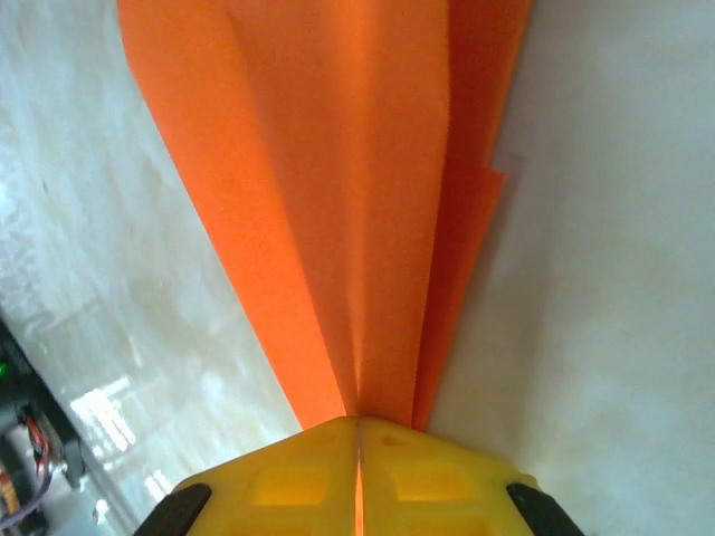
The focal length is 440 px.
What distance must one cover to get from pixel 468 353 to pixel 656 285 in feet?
0.095

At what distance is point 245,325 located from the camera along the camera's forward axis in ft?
0.374

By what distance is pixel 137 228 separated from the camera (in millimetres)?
139

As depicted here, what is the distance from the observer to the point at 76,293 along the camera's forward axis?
0.674 ft

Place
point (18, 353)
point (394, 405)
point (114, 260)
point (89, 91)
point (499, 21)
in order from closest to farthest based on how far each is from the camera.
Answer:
point (499, 21), point (394, 405), point (89, 91), point (114, 260), point (18, 353)

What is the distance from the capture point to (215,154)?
0.090 meters

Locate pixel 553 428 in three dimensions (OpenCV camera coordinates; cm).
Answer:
(2.9, 2.3, 6.6)

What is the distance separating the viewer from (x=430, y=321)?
0.071 meters

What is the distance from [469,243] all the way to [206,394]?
113mm

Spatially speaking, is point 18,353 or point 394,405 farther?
point 18,353

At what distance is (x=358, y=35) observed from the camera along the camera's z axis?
0.059 metres

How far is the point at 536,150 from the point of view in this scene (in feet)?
0.180

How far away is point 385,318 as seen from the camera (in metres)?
0.074

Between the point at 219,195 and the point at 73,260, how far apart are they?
0.139 meters

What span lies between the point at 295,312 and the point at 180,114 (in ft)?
0.163

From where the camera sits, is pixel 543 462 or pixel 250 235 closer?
pixel 543 462

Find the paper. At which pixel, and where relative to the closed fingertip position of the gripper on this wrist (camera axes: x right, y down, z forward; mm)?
(358, 166), offset (-1, -51, -27)

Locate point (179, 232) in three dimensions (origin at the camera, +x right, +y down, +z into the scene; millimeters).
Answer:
(-50, -11, 122)
